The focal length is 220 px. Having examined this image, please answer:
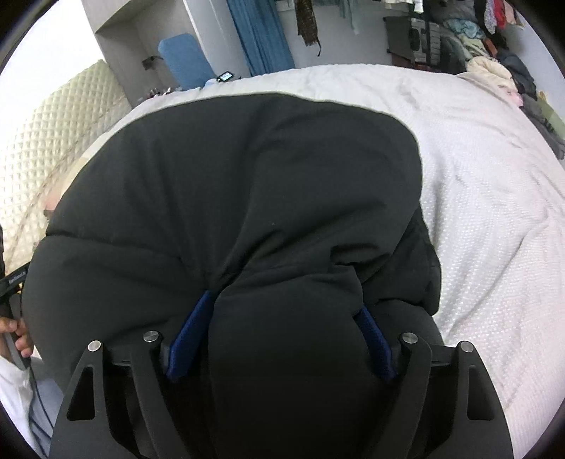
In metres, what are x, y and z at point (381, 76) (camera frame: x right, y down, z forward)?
(0.311, -0.496, 0.485)

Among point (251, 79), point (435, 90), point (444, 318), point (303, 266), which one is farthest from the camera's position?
point (251, 79)

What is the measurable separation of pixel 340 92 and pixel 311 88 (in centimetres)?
8.8

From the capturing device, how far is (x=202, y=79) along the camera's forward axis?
0.996 meters

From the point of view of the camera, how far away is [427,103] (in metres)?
0.352

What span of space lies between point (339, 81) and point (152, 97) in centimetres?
136.6

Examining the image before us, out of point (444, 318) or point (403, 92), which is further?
point (403, 92)

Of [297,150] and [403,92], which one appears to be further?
[403,92]

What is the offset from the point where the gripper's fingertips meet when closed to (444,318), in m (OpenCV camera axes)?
(0.149, 0.039, 0.018)

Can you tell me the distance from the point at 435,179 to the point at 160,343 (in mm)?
317

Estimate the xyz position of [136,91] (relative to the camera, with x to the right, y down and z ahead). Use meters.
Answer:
(-0.968, -0.969, 0.962)

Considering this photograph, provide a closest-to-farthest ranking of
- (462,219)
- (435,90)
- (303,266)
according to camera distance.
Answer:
(303,266), (462,219), (435,90)

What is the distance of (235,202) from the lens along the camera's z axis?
9.9 centimetres

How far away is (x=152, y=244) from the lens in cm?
10.0

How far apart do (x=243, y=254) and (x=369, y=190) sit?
0.063m

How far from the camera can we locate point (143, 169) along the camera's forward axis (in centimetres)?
10.1

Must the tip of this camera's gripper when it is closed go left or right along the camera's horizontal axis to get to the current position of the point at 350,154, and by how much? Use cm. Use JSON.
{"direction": "right", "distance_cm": 3.3}

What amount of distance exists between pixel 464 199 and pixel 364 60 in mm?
2243

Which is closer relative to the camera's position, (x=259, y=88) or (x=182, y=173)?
(x=182, y=173)

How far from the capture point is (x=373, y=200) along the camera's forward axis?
0.300ft

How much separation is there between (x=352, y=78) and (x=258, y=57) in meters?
1.683

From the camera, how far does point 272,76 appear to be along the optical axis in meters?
0.635

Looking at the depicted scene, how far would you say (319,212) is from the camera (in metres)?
0.088

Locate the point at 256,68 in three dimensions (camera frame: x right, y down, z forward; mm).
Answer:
(-235, -1635, 1648)

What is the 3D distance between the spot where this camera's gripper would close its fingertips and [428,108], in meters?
0.506

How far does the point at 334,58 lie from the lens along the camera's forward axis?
5.158ft

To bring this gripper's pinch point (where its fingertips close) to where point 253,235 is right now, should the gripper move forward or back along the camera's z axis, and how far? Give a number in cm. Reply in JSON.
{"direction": "back", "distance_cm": 4.0}
